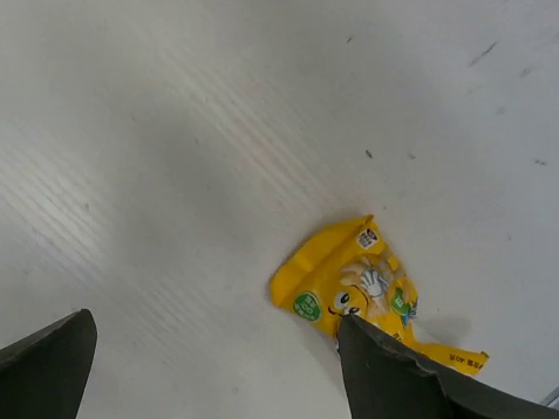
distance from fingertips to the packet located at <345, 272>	8.7 centimeters
